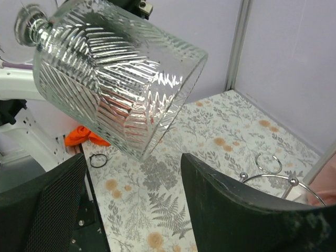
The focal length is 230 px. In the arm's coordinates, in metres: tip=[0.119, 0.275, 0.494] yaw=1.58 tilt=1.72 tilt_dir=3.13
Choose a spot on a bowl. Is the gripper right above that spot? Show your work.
Bowl: at (114, 78)
Where the gripper would land: (133, 156)
Offset right in the picture ≈ -0.001 m
Offset up in the picture ≈ -0.010 m, ignoring height (the point only appears above the landing spot because of the viewpoint)
Picture right, in the arm's axes = (cos(yaw), sin(yaw)) = (cos(1.58), sin(1.58)) = (-0.009, 1.000)
Picture up, in the arm's axes = (-sin(yaw), cos(yaw)) = (-1.000, -0.009)
Move = offset right × picture right + offset up × picture up = -0.001 × (-0.009, 1.000) + (-0.010) × (-1.000, -0.009) = (0.010, -0.001) m
New position = tip + move = (0.119, 0.275) + (0.010, -0.001) = (0.129, 0.274) m
Length of the move = √(0.010² + (-0.001)²) = 0.010 m
Lined up (within 0.02 m)? 0.010 < 0.02, so yes
